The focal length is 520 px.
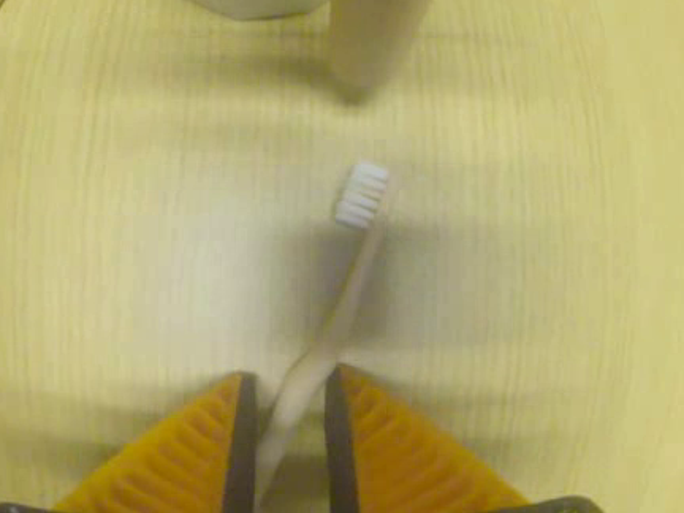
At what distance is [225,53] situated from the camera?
0.476ft

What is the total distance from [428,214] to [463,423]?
0.07 meters

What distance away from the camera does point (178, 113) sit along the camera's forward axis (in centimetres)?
14.2

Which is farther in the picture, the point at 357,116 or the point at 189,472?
the point at 357,116

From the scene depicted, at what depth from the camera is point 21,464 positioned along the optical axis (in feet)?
0.43

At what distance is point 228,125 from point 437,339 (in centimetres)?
9.6

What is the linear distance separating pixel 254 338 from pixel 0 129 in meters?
0.11

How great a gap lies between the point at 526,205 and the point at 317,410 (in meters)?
0.10

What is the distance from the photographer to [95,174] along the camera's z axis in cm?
13.8

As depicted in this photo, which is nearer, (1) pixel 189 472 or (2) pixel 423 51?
(1) pixel 189 472

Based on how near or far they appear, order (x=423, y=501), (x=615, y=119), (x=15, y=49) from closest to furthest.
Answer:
(x=423, y=501) → (x=15, y=49) → (x=615, y=119)

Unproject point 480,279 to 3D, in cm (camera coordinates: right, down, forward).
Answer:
(4.2, 0.9, 15.1)

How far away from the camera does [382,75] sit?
0.13 meters

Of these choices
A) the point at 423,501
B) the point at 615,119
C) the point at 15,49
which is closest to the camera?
the point at 423,501

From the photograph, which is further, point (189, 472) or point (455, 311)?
point (455, 311)

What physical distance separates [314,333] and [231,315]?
0.079 feet

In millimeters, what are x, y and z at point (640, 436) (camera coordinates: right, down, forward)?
(112, 80, 156)

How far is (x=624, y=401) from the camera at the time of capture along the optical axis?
155 mm

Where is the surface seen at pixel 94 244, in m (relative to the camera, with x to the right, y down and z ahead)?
(-0.073, -0.002, 0.137)

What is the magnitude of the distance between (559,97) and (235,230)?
0.12 meters

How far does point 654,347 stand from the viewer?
0.16 meters

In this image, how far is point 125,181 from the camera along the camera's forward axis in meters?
0.14

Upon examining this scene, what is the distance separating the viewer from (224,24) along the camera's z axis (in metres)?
0.15
